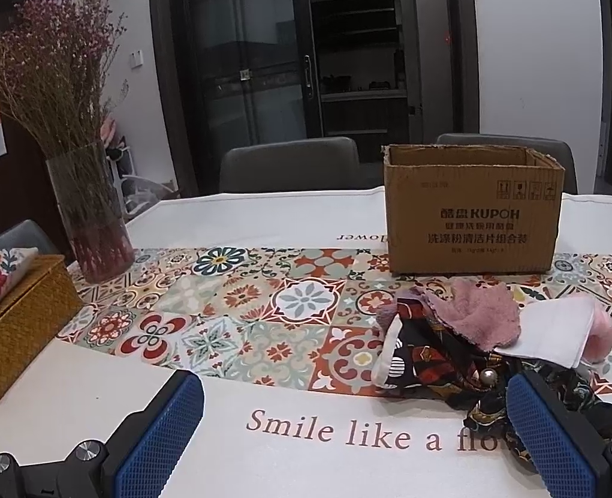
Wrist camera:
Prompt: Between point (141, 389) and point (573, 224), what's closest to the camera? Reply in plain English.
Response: Between point (141, 389) and point (573, 224), the lens is nearest to point (141, 389).

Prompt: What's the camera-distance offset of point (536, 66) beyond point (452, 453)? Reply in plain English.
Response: The additional distance from the camera to point (536, 66), beyond point (452, 453), is 93.9 cm.

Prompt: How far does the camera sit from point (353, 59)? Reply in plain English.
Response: Seen from the camera, point (353, 59) lies at a depth of 340.1 cm.

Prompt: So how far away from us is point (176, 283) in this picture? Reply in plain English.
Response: The distance between the lens and point (176, 283) is 56.4 cm.

